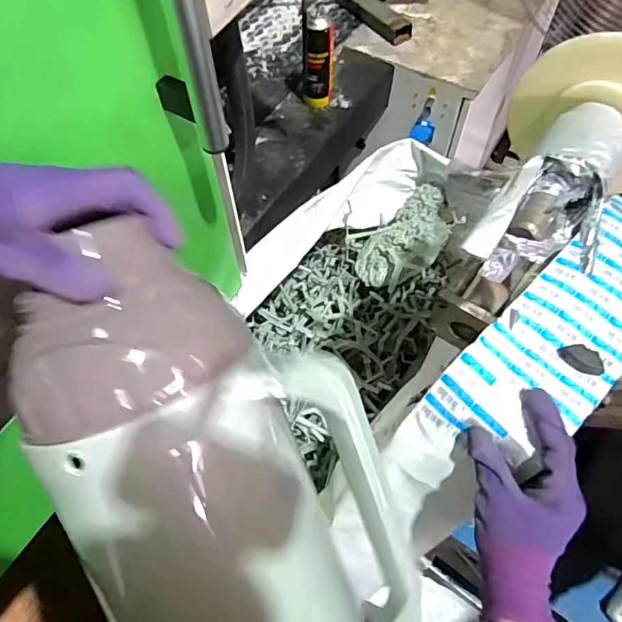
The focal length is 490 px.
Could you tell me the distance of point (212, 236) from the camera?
2.352 ft

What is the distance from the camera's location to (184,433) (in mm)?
259

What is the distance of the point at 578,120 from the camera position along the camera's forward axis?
0.38 metres

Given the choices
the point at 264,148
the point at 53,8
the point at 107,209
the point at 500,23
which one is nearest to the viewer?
the point at 107,209

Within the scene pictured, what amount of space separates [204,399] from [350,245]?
2.487 ft

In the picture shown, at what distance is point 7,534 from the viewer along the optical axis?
59.4 centimetres

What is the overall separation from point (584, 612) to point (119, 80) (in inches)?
38.69

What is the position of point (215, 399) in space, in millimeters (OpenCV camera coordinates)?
(-52, 48, 265)

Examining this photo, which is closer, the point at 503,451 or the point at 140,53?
the point at 503,451

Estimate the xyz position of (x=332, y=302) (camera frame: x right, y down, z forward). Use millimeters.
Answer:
(40, -17, 941)

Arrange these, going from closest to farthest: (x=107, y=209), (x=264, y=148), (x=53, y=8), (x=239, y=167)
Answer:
(x=107, y=209) → (x=53, y=8) → (x=239, y=167) → (x=264, y=148)

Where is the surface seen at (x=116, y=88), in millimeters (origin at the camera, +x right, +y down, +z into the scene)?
(-190, -217, 476)

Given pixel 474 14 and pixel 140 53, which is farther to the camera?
pixel 474 14

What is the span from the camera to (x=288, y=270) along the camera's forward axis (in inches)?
34.54

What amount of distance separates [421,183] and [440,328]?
0.55m

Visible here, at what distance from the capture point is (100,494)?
25.1cm

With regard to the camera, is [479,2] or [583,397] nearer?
[583,397]

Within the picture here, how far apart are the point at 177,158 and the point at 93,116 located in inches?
4.52

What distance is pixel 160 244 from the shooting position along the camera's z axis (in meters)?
0.31

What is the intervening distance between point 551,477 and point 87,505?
0.33m

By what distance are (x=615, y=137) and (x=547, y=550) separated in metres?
0.32

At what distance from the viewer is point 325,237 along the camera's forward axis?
3.479 ft

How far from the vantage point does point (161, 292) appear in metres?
0.31
